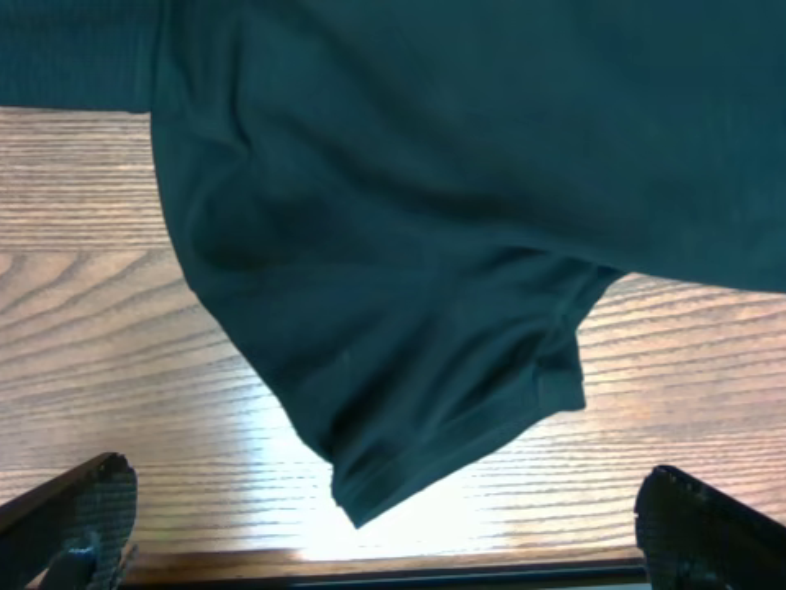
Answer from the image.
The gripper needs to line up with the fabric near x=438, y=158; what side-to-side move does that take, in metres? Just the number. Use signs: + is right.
+0.02
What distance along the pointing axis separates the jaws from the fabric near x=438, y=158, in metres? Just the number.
0.18
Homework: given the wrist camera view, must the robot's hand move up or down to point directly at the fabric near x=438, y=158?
up
